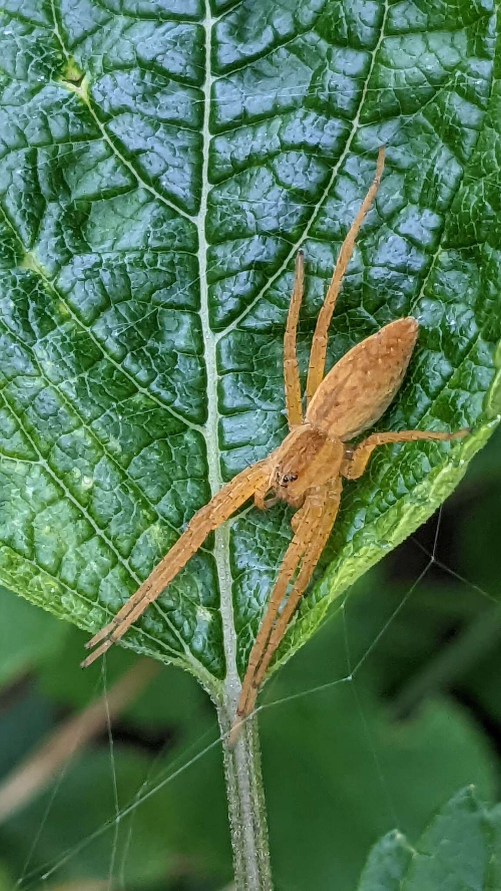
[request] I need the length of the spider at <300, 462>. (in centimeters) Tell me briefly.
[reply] The longest side of the spider at <300, 462> is approximately 3.7 cm.
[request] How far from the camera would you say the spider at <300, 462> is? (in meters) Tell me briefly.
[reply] The distance from the camera to the spider at <300, 462> is 0.076 m.
